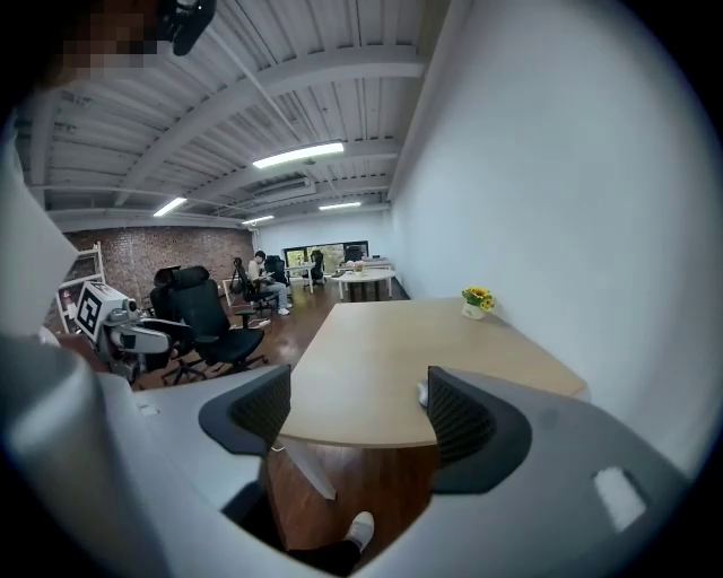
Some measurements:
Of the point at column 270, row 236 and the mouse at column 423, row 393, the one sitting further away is the point at column 270, row 236.
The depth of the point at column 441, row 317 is ninety-three centimetres.
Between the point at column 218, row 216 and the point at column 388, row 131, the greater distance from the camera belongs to the point at column 218, row 216.
